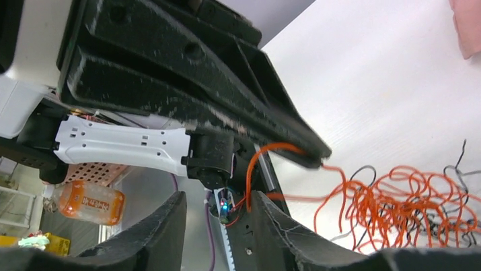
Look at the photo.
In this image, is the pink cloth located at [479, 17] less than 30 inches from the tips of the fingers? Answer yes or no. Yes.
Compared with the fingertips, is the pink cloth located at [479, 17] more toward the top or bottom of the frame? Top.
